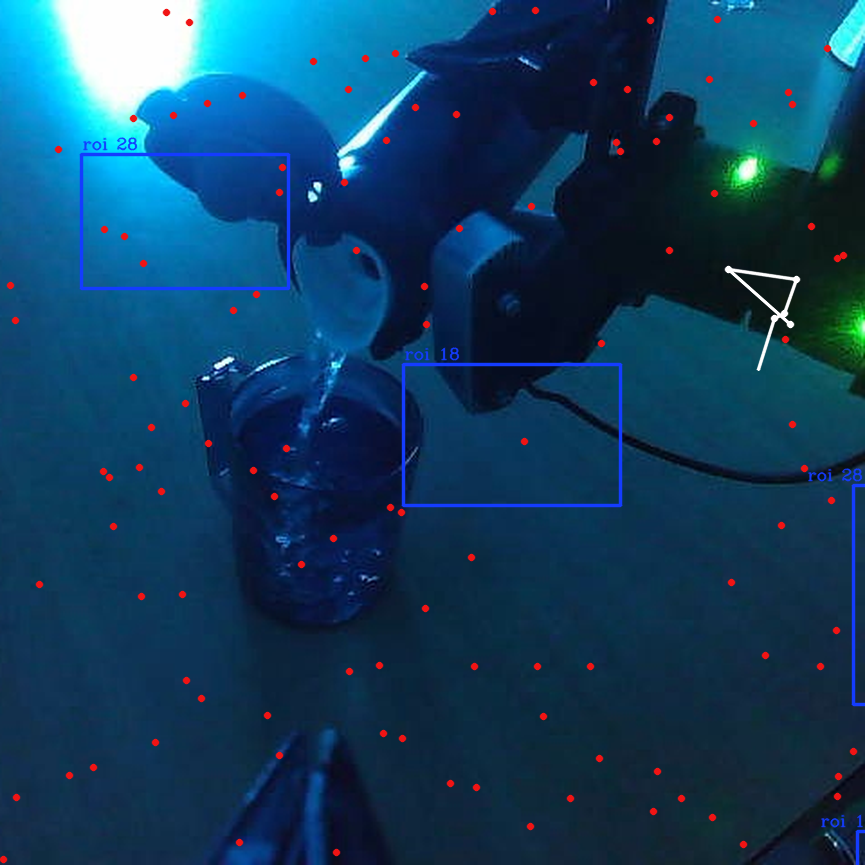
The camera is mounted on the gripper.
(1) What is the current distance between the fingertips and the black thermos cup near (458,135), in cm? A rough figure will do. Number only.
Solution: 24
